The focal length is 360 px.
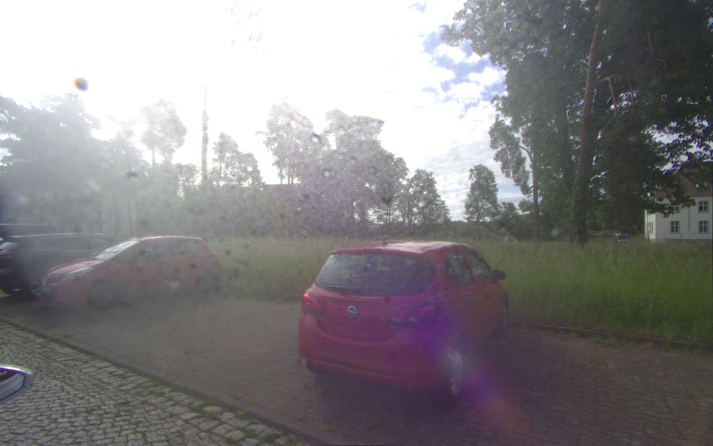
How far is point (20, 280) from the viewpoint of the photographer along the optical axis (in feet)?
28.2

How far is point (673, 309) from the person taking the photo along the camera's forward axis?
5487 mm

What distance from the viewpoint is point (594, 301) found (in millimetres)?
6093

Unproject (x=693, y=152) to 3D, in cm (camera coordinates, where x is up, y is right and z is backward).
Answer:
(445, 2025, -2195)

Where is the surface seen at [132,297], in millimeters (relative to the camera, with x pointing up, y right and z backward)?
(-1626, -5572, -9053)

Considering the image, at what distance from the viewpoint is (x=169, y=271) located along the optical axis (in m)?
8.88

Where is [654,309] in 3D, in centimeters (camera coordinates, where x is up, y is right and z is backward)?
(-118, 461, -566)

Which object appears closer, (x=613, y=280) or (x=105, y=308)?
(x=613, y=280)

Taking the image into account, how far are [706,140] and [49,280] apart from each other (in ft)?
102

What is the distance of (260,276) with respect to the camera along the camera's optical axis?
1018 cm

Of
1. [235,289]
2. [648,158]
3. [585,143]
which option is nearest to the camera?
[235,289]

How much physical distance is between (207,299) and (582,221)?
70.6ft

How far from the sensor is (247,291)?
9519 millimetres

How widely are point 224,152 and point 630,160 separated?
7097cm

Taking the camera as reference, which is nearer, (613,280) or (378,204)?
(613,280)

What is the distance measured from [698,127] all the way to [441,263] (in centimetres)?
3065

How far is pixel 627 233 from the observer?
17458mm

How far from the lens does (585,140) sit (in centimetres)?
2081

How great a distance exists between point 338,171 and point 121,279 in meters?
50.0

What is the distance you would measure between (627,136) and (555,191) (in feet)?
30.0

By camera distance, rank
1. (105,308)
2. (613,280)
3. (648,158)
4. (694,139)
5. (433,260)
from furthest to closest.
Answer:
1. (694,139)
2. (648,158)
3. (105,308)
4. (613,280)
5. (433,260)

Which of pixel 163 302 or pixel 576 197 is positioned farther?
pixel 576 197

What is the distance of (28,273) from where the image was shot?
28.5ft
